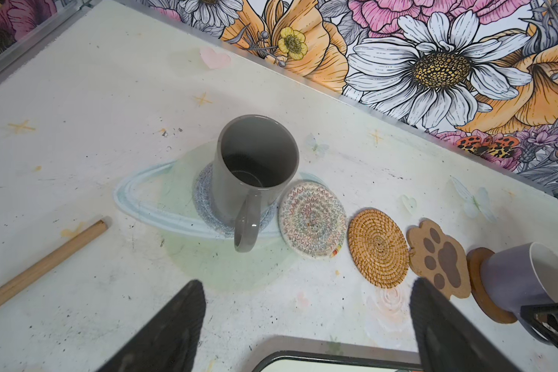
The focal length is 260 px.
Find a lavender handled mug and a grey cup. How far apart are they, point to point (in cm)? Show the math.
Lavender handled mug: at (525, 274), depth: about 36.5 cm
Grey cup: at (256, 153), depth: about 31.2 cm
Offset across the image: about 40.6 cm
Depth offset = 36.5 - 31.2 = 5.3 cm
Straight-line distance = sqrt(offset across the image^2 + depth offset^2) = sqrt(40.6^2 + 5.3^2) = 40.9 cm
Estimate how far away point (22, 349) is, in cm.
20.9
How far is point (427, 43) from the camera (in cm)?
46.2
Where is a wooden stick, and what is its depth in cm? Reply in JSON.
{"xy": [39, 269], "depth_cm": 22.7}
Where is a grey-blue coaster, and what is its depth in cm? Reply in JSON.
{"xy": [201, 193], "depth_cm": 32.1}
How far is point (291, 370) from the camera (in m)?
0.261
